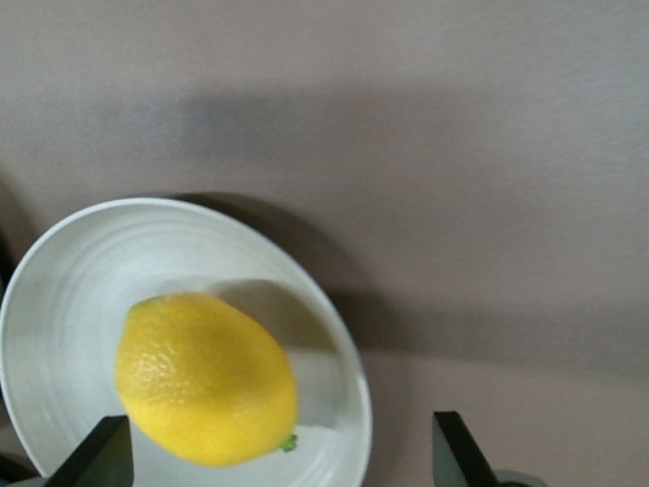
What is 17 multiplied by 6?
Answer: It is 102.
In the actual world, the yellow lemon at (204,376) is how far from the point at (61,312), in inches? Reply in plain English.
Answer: It's about 4.5 inches.
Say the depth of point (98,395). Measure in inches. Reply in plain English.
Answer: Somewhere near 11.0 inches.
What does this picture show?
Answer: It shows a gripper's view of a lemon in a dish on a plain surface.
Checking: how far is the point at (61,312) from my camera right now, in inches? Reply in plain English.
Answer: Looks like 10.4 inches.
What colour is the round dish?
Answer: The dish is white.
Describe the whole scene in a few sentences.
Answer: A lemon sits in a round, shallow dish on a plain surface, with soft shadows falling across it. Two dark gripper fingers reach in from the bottom edge, one of them overlapping the dish. Much of the surface to the right of the dish is empty.
